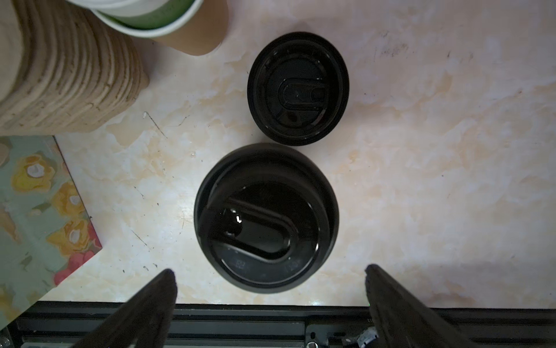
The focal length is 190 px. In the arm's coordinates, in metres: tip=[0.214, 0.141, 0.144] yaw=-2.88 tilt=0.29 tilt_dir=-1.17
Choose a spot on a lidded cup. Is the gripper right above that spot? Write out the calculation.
Lidded cup: at (266, 217)
Going straight down, the gripper lands at: (273, 260)
Gap right in the picture ≈ -0.004 m
Gap up in the picture ≈ 0.024 m
Picture right, in the arm's axes = (cos(yaw), sin(yaw)) = (cos(-2.88), sin(-2.88)) = (-0.966, -0.259)
Picture up, in the arm's axes = (-sin(yaw), cos(yaw)) = (0.259, -0.966)
Move = gap right × picture right + gap up × picture up = -0.004 × (-0.966, -0.259) + 0.024 × (0.259, -0.966) = (0.010, -0.022) m
Target = tip + move = (0.214, 0.141) + (0.010, -0.022) = (0.224, 0.119) m
Length of the move = √(0.010² + (-0.022)²) = 0.024 m
Lined up (within 0.02 m)? 0.024 ≥ 0.02, so no
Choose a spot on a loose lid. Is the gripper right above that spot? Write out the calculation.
Loose lid: at (297, 88)
Going straight down, the gripper lands at: (273, 260)
Gap right in the picture ≈ 0.019 m
Gap up in the picture ≈ 0.103 m
Picture right, in the arm's axes = (cos(yaw), sin(yaw)) = (cos(-2.88), sin(-2.88)) = (-0.966, -0.259)
Picture up, in the arm's axes = (-sin(yaw), cos(yaw)) = (0.259, -0.966)
Move = gap right × picture right + gap up × picture up = 0.019 × (-0.966, -0.259) + 0.103 × (0.259, -0.966) = (0.008, -0.104) m
Target = tip + move = (0.214, 0.141) + (0.008, -0.104) = (0.222, 0.037) m
Length of the move = √(0.008² + (-0.104)²) = 0.104 m
Lined up (within 0.02 m)? 0.104 ≥ 0.02, so no
